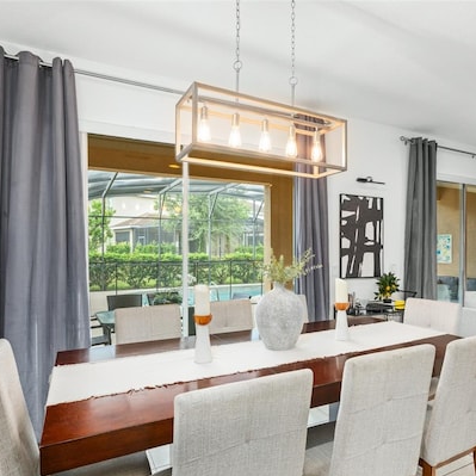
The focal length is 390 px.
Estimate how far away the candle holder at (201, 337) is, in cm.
188.4
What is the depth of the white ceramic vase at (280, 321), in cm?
208.2
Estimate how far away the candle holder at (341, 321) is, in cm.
235.7
